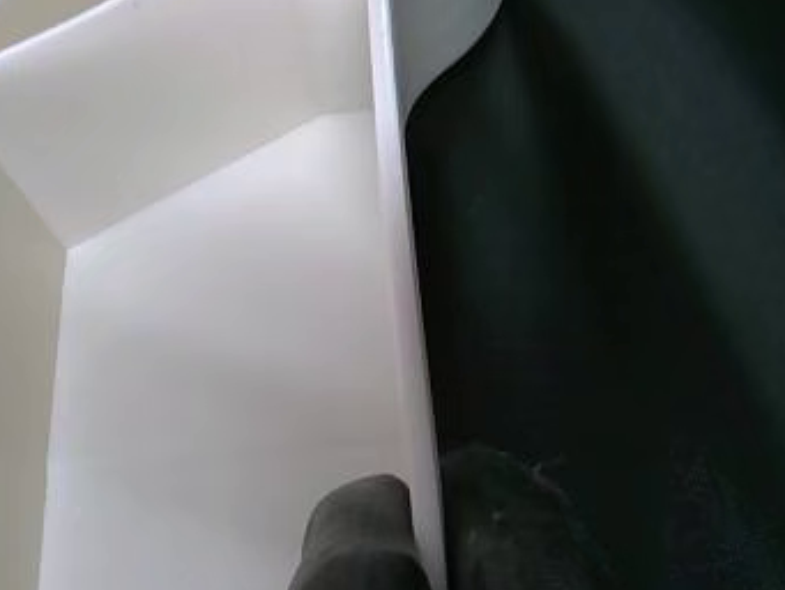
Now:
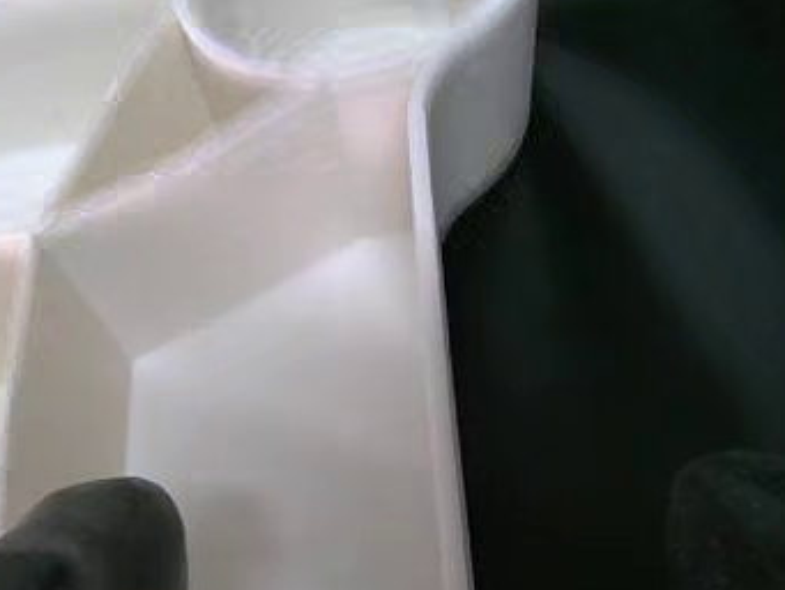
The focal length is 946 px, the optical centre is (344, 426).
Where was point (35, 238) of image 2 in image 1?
out of view
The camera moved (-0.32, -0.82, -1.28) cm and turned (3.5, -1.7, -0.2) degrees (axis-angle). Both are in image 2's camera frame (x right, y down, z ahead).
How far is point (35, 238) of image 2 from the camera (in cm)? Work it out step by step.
Same point in image 1: out of view, so can't triangulate
Depth by eye ≈ 12.5 cm
